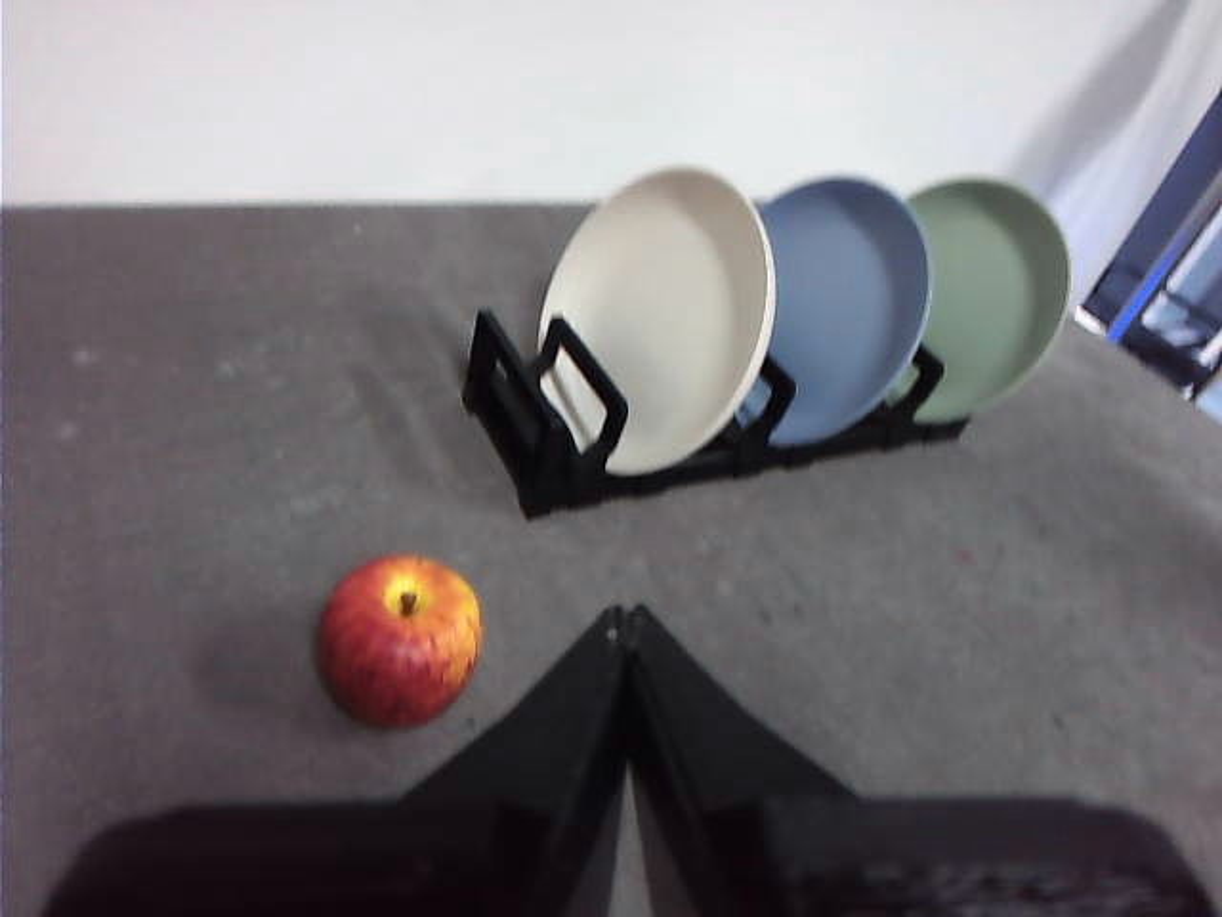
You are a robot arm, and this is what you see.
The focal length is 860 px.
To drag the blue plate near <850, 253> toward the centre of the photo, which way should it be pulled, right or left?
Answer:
Left.
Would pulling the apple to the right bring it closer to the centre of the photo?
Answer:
Yes.
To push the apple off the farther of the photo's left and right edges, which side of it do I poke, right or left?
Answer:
Left.
